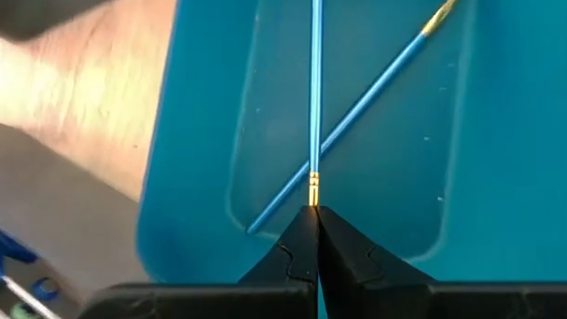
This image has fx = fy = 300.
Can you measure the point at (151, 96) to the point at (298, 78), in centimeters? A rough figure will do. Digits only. 8
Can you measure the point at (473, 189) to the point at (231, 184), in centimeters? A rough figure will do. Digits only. 12
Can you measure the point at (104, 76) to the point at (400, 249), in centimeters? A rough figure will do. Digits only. 19
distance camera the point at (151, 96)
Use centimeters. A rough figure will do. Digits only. 17
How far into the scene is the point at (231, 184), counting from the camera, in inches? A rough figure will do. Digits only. 6
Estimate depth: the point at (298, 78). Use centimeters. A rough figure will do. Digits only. 16
